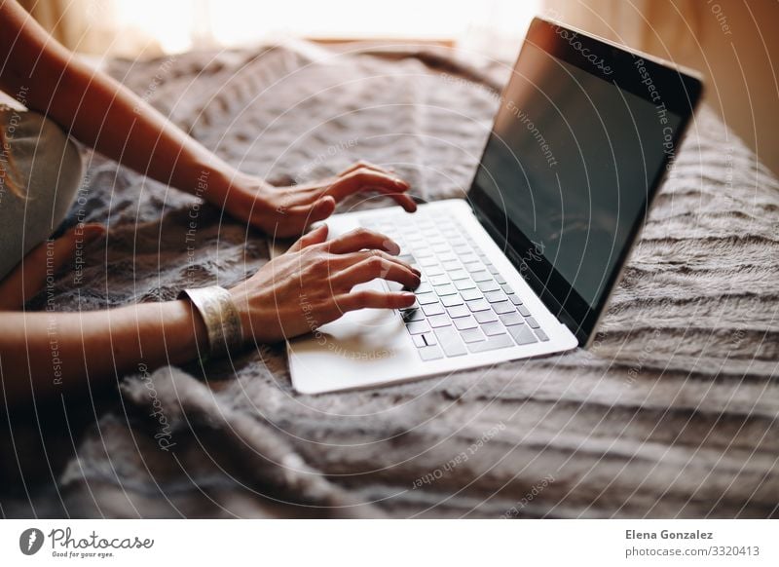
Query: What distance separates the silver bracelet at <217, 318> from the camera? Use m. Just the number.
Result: 0.520
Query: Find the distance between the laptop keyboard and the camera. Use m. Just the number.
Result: 0.586
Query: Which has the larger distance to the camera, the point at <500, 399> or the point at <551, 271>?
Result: point at <551, 271>
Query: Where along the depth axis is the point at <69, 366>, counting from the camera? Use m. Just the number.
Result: 0.479
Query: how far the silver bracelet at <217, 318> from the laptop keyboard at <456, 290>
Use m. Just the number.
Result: 0.188
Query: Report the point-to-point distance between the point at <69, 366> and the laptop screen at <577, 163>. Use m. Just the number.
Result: 0.404
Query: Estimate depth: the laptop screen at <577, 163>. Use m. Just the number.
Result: 0.583
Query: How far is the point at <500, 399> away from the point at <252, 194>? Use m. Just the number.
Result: 0.329
